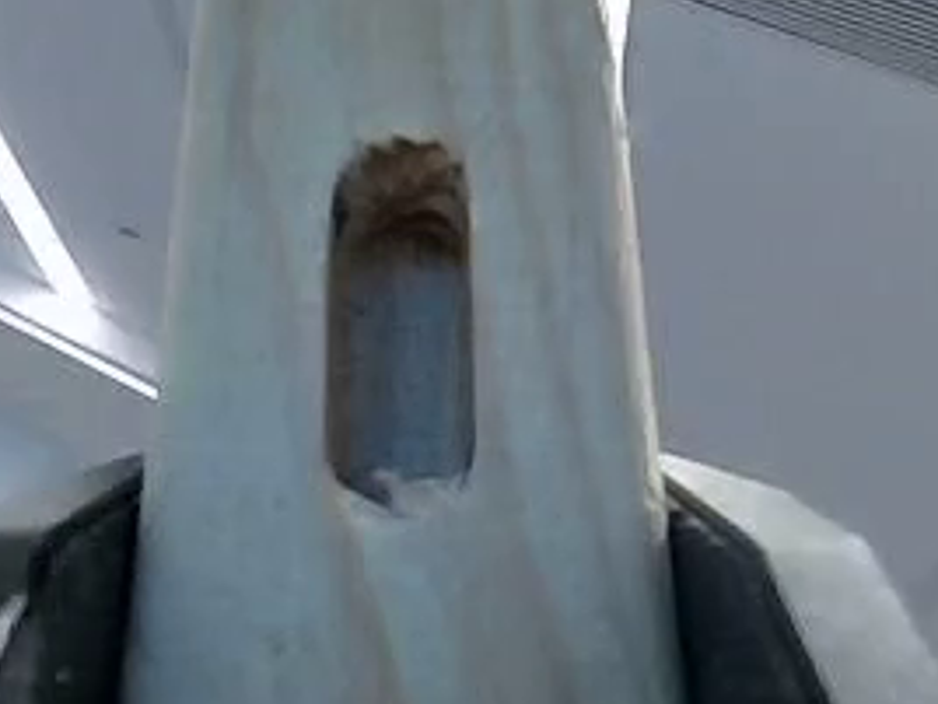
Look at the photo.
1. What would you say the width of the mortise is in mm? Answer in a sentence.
Side to side, the width of the mortise is about 12 millimetres.
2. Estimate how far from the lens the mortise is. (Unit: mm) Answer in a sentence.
From where the picture was taken, the mortise is about 92 millimetres away.
